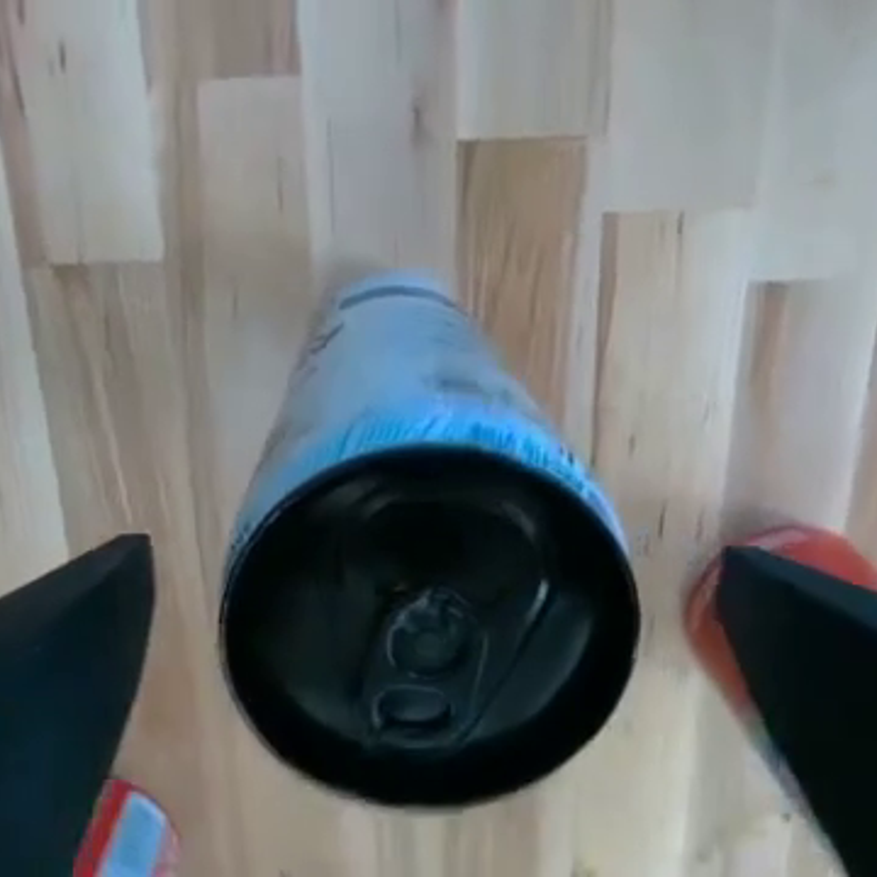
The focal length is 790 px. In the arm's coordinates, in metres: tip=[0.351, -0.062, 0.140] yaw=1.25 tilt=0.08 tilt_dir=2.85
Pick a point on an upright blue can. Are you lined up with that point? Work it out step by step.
Upright blue can: pixel (425, 549)
Where the gripper would land: (454, 574)
Gap right in the picture: about -0.004 m
Gap up in the picture: about 0.007 m
Picture right, in the arm's axes = (cos(yaw), sin(yaw)) = (cos(1.25), sin(1.25)) = (0.315, 0.949)
Picture up, in the arm's axes = (-sin(yaw), cos(yaw)) = (-0.949, 0.315)
Move = gap right * picture right + gap up * picture up = -0.004 * (0.315, 0.949) + 0.007 * (-0.949, 0.315) = (-0.008, -0.002) m
Goal = tip + move = (0.351, -0.062) + (-0.008, -0.002) = (0.343, -0.064) m
Distance to move = sqrt((-0.008)^2 + (-0.002)^2) = 0.008 m
Lined up (within 0.02 m)? 0.008 < 0.02, so yes
